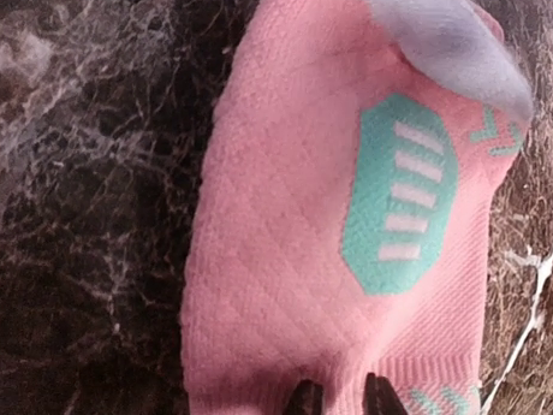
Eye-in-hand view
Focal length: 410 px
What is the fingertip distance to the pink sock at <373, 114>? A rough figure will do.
7 centimeters
